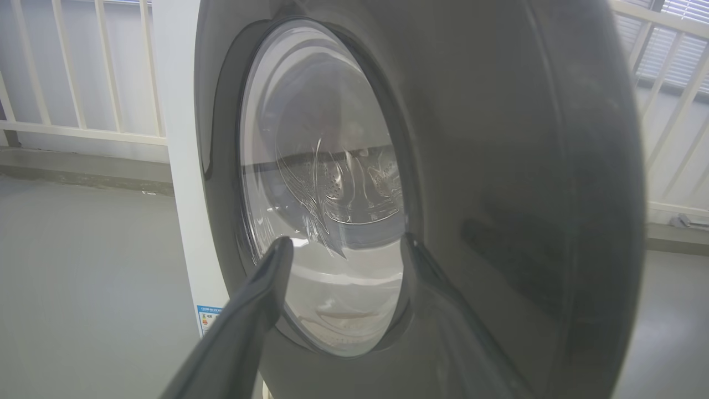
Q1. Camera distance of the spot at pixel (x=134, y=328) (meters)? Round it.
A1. The range from the camera to the spot at pixel (x=134, y=328) is 0.62m.

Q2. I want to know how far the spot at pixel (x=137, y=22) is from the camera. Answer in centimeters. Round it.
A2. The distance from the camera to the spot at pixel (x=137, y=22) is 108cm.

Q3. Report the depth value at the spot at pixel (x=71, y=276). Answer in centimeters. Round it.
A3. The spot at pixel (x=71, y=276) sits 74cm from the camera.

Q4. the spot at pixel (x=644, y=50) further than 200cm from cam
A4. nope

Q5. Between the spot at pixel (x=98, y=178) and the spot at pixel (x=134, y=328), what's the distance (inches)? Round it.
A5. The distance of the spot at pixel (x=98, y=178) from the spot at pixel (x=134, y=328) is about 41in.

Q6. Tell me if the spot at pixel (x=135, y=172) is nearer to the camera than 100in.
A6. yep

